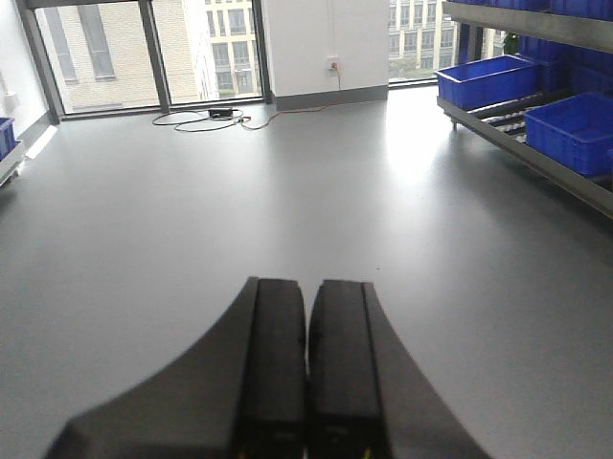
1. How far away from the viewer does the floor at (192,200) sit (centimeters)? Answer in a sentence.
In camera coordinates, the floor at (192,200) has a depth of 224 centimetres.
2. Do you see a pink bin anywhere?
no
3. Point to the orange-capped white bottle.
I can't see the orange-capped white bottle here.
